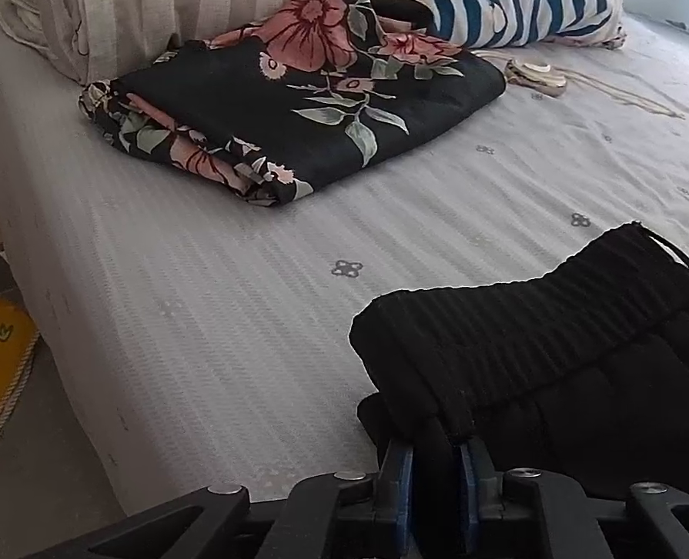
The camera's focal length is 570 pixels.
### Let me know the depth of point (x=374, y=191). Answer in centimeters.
31 cm

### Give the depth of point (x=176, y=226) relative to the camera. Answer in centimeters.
26 cm

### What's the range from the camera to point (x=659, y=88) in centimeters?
65 cm

